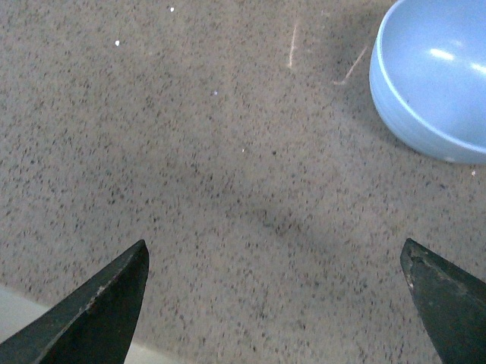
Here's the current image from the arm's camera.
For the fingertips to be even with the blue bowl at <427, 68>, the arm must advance 0.19 metres.
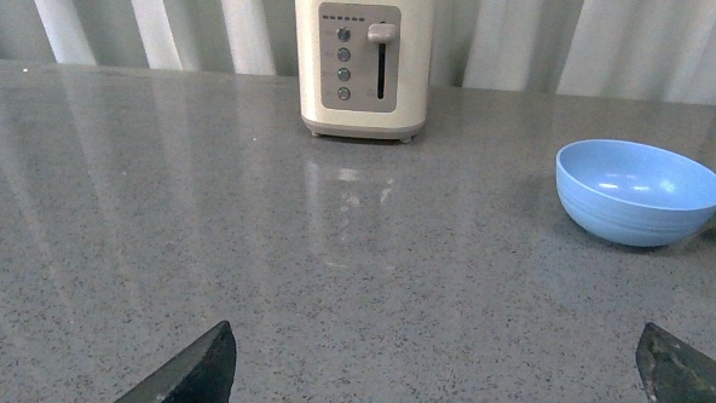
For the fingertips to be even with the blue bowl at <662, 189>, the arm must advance 0.32 metres.
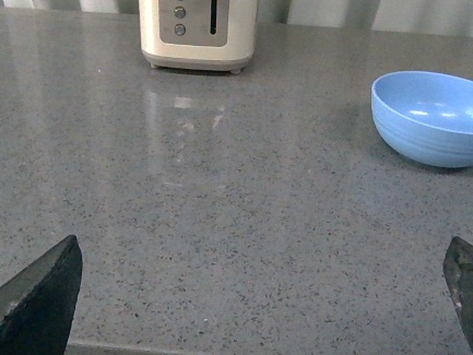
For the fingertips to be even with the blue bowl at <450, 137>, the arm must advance 0.23 metres.
